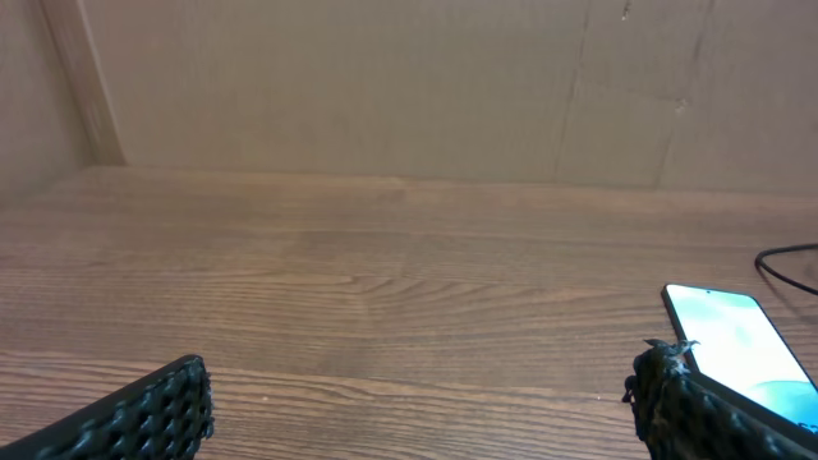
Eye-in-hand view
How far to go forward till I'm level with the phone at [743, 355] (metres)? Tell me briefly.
Around 0.169 metres forward.

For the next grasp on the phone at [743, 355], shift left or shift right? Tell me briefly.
The answer is right.

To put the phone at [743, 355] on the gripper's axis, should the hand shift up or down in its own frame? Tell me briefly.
It's down.

